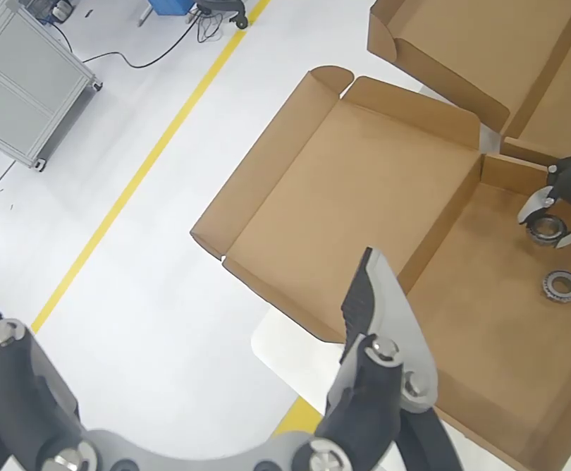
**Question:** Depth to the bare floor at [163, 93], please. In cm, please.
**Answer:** 204.1

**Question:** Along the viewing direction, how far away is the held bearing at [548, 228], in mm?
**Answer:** 457

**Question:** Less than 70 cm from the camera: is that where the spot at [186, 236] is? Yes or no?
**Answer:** No.

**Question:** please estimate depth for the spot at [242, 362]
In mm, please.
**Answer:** 1170

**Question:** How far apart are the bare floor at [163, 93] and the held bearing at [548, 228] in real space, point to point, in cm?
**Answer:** 211.2

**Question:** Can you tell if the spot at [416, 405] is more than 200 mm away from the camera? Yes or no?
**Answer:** No.

